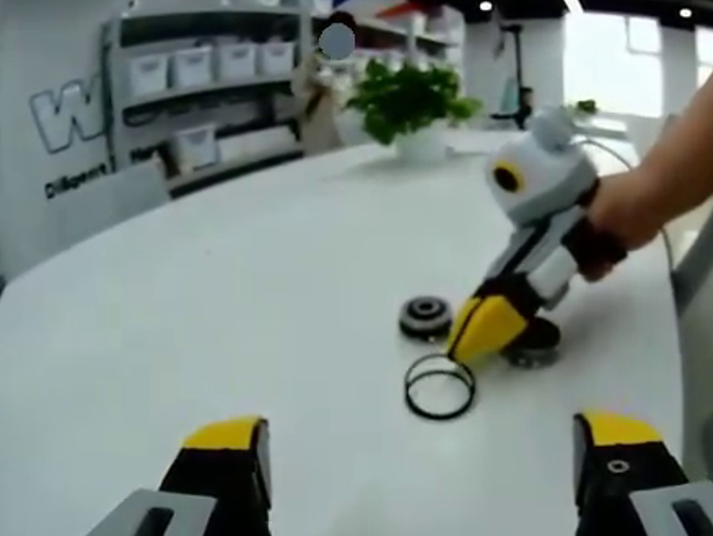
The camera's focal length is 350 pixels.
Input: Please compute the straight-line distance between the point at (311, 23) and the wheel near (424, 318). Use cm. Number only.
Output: 282.7
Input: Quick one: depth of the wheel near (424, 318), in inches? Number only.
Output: 10.1
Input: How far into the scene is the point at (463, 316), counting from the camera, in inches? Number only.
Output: 8.9
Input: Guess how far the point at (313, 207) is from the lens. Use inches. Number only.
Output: 25.5
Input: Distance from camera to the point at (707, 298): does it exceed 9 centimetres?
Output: yep
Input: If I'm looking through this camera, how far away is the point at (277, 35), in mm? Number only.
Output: 2339
